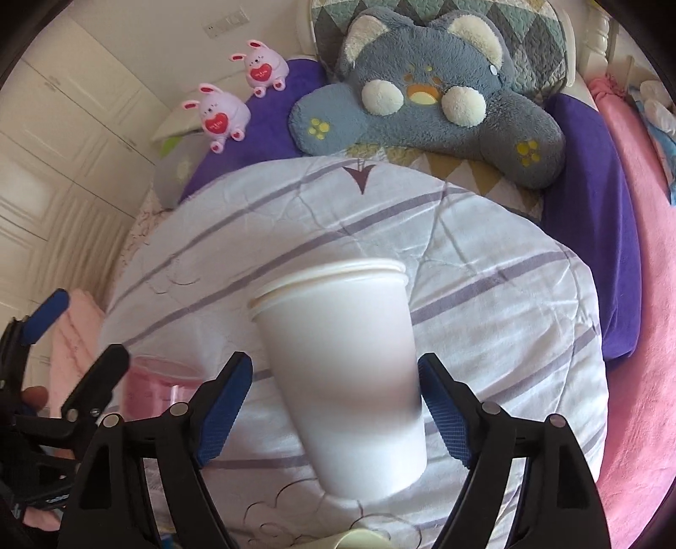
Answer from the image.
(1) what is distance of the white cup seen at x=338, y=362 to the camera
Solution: The white cup seen at x=338, y=362 lies at roughly 0.087 m from the camera.
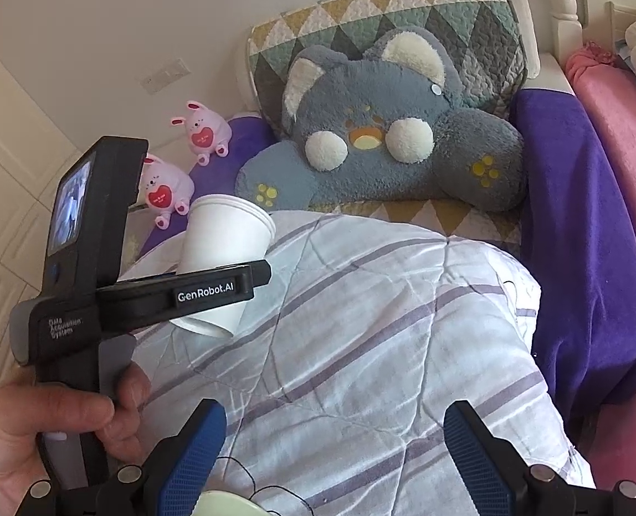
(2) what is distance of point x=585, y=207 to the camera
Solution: Point x=585, y=207 lies at roughly 0.339 m from the camera.
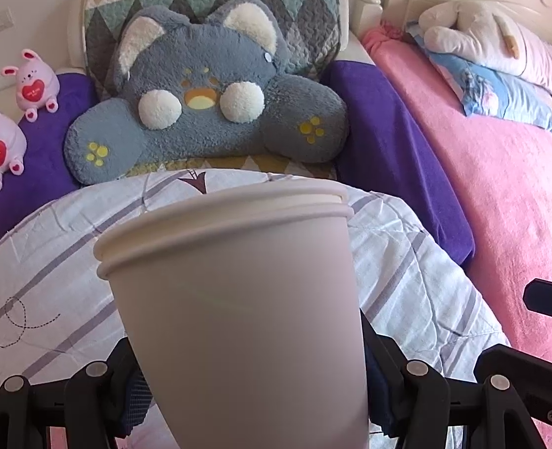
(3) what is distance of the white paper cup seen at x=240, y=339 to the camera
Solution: The white paper cup seen at x=240, y=339 lies at roughly 0.051 m from the camera.
